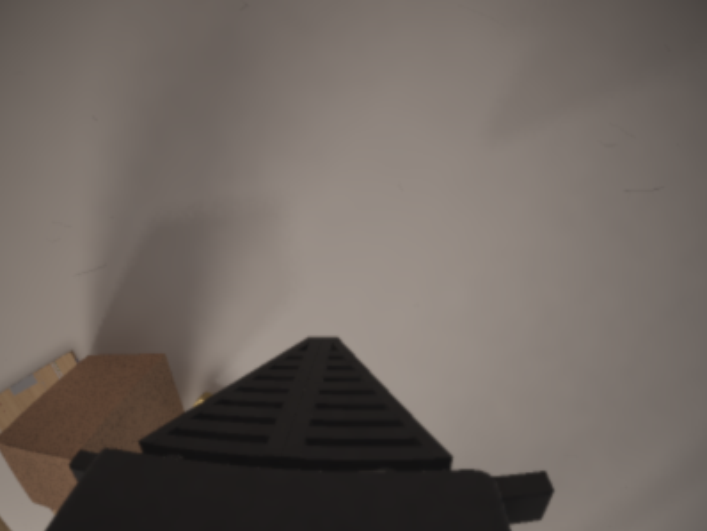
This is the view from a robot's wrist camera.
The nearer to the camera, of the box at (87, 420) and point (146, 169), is the box at (87, 420).
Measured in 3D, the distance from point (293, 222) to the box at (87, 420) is 134 millimetres.
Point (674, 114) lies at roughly 152 millimetres from the camera.
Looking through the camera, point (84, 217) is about 184 millimetres away.
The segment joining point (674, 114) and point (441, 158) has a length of 140 millimetres.
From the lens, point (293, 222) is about 180 millimetres away.
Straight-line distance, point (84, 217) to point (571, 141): 258 millimetres.
